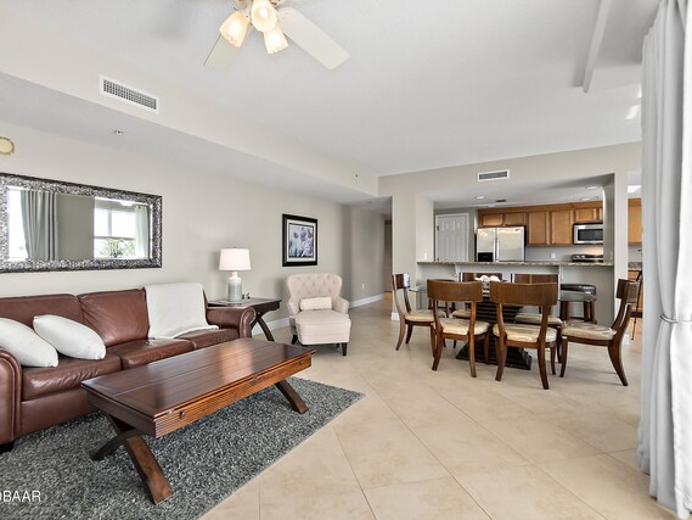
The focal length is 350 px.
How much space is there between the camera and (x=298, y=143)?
4.31 m

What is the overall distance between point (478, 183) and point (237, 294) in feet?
13.2

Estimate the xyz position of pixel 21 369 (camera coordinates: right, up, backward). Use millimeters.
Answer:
(-1985, -668, -2025)

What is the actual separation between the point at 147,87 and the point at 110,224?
144 cm

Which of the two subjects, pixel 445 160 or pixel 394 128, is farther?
pixel 445 160

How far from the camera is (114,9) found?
197cm

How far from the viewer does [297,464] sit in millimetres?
1891

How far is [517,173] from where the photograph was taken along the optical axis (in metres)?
5.27

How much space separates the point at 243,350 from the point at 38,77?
2246mm

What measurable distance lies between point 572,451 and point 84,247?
161 inches

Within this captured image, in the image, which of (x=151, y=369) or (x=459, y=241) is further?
(x=459, y=241)

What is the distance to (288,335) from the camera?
499 cm

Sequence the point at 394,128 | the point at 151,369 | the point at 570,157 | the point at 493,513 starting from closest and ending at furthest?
the point at 493,513
the point at 151,369
the point at 394,128
the point at 570,157

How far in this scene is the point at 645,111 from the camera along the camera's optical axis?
5.95 feet

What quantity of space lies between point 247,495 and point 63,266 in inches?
105

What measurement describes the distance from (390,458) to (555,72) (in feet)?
10.1

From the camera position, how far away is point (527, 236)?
7.87 metres

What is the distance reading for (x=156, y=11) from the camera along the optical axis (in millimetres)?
1997

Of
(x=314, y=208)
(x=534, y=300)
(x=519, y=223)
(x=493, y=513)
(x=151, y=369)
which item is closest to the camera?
(x=493, y=513)

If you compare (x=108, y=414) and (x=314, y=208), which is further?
(x=314, y=208)

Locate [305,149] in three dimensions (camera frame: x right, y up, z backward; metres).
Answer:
(-0.53, 1.44, -4.46)

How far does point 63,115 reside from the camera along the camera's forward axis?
253cm

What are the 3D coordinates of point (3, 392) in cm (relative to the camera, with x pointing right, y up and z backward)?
(-197, -76, -190)
